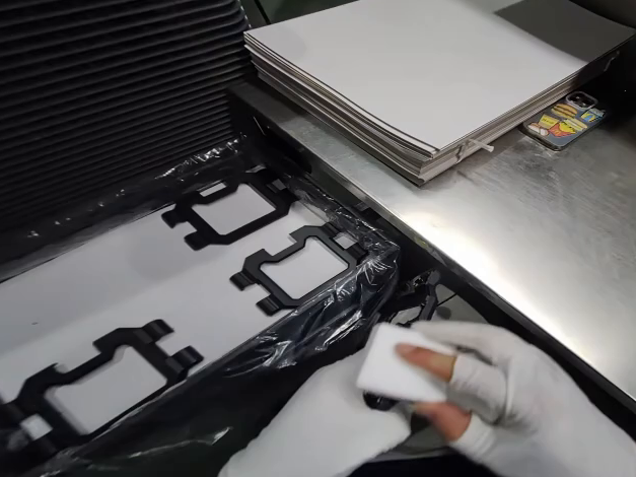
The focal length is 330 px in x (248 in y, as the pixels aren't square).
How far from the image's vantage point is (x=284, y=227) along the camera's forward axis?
0.604 metres

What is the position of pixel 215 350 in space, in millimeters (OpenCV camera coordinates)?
(-132, 208, 558)

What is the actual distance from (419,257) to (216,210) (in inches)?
14.19

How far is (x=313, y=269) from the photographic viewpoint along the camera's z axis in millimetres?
564

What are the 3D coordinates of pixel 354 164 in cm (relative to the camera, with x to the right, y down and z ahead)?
(4.5, -12.3, 42.3)

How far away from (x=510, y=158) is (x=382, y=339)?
35.2 centimetres

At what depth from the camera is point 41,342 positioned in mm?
619

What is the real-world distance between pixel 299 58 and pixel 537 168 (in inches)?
13.61

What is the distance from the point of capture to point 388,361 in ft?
0.693

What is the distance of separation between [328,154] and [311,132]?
0.048 meters

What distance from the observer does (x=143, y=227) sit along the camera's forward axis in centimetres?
66.8

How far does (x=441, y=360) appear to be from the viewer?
0.197m

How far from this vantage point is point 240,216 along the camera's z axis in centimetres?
63.4

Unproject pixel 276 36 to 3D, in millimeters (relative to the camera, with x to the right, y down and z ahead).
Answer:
(-48, -324, 428)

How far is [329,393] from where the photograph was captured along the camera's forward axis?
247 millimetres

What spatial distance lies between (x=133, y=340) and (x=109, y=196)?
269mm

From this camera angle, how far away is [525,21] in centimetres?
60.4
